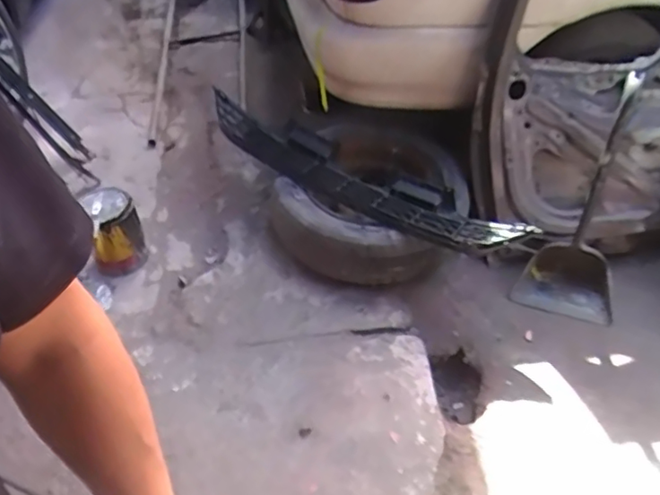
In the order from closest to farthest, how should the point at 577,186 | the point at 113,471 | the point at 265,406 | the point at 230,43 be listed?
the point at 113,471, the point at 265,406, the point at 577,186, the point at 230,43

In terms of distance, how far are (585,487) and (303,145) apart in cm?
117.5

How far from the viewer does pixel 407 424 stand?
1.34 metres

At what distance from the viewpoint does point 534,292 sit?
162.1cm

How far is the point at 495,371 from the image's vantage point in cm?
148.9

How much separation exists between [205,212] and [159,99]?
27.61 inches

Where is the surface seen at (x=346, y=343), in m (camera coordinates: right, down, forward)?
(0.044, 0.256, 1.515)

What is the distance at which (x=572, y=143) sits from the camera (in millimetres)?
1649

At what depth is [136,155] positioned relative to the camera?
203.7 centimetres

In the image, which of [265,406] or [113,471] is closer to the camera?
[113,471]

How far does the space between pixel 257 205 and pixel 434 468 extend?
967 millimetres

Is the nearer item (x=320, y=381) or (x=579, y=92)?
(x=320, y=381)

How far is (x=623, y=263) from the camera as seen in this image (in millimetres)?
1648

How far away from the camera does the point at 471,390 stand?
5.024 ft

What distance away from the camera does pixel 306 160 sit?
169.1 centimetres

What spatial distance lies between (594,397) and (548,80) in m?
0.86

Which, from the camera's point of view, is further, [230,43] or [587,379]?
[230,43]

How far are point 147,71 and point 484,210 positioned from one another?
1558mm

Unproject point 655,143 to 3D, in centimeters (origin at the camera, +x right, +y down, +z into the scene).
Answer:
(91.0, -29.2, 159.4)

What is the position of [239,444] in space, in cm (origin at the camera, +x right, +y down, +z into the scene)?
(-21.1, 46.1, 133.8)

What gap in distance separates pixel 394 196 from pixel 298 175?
11.92 inches

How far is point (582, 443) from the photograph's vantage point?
1.37 metres

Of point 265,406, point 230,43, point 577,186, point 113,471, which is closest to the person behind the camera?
point 113,471
